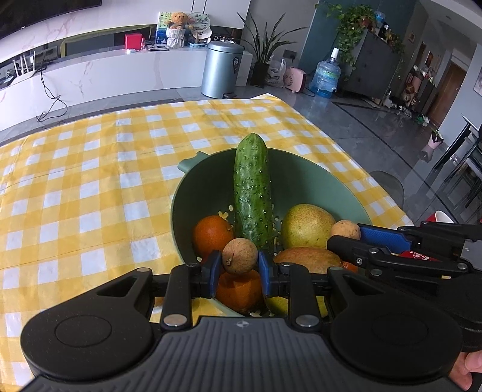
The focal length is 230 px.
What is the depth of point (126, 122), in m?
0.375
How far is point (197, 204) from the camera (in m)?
0.213
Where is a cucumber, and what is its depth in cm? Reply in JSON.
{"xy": [253, 208], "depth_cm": 20.9}
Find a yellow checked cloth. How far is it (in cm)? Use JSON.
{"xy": [87, 189], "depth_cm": 25.6}
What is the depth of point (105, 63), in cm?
107.1
